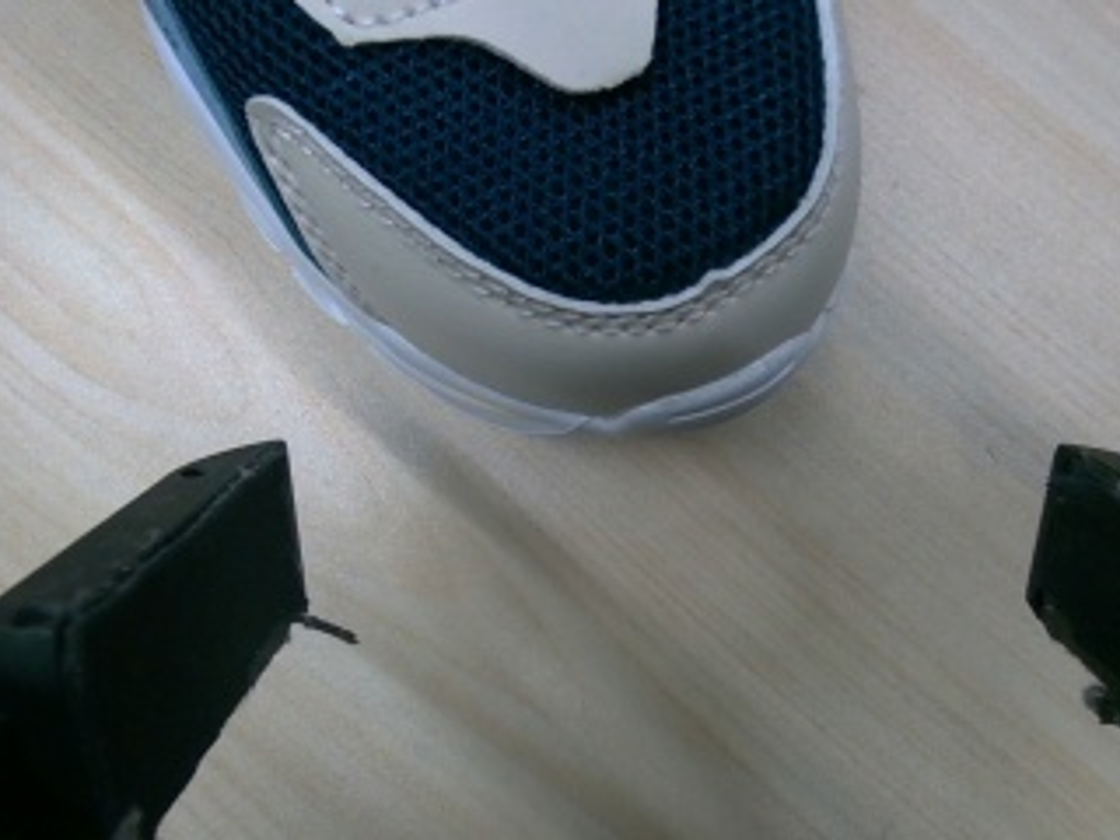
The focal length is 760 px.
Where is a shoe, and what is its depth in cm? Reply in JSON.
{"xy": [544, 173], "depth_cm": 8.1}
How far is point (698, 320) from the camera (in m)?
0.082
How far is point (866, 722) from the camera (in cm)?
12.6
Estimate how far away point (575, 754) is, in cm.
12.6
